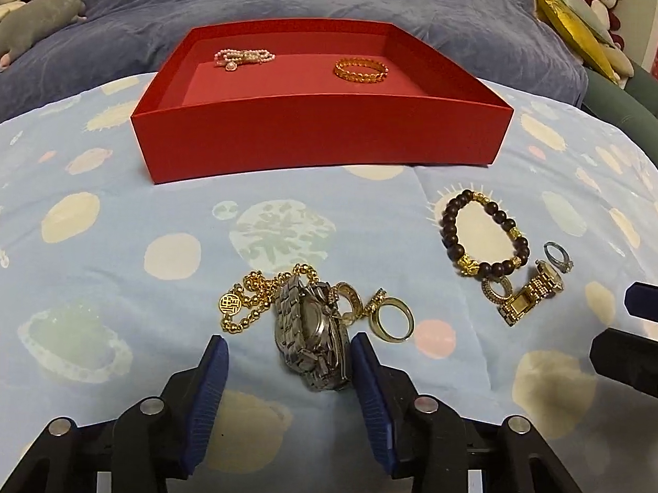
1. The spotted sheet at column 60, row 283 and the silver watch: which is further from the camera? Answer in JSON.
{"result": "spotted sheet"}
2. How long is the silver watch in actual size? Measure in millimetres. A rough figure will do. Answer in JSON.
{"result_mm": 42}
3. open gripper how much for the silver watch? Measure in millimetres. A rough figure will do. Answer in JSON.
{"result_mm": 28}
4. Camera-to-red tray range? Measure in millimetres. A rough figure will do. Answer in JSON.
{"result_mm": 159}
